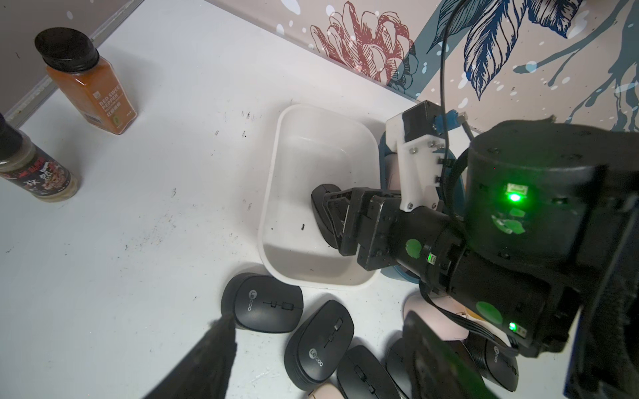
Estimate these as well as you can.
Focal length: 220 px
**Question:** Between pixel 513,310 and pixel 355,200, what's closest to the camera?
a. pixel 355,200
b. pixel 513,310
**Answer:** b

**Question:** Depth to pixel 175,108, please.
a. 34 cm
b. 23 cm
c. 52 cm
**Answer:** a

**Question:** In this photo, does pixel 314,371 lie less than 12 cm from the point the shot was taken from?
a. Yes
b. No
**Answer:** b

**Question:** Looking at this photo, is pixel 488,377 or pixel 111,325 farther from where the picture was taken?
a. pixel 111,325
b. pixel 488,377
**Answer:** b

